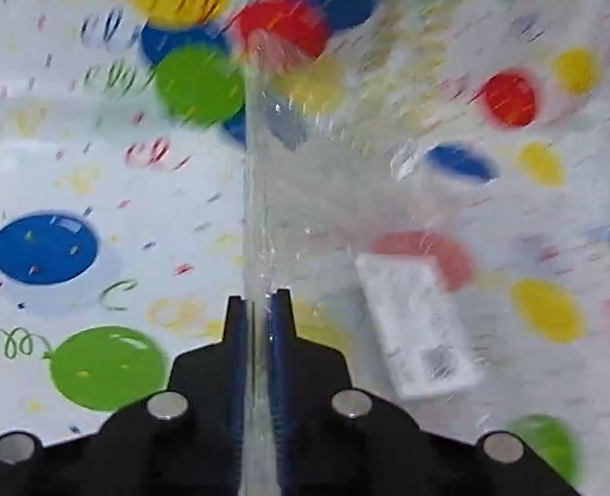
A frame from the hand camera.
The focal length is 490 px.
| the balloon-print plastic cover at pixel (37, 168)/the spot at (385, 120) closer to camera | The balloon-print plastic cover at pixel (37, 168) |
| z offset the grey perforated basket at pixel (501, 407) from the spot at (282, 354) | Grey perforated basket not found |
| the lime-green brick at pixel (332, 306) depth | Not in frame |
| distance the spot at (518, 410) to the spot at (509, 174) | 172 mm |
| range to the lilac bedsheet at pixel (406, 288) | Not in view |
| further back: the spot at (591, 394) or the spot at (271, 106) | The spot at (271, 106) |
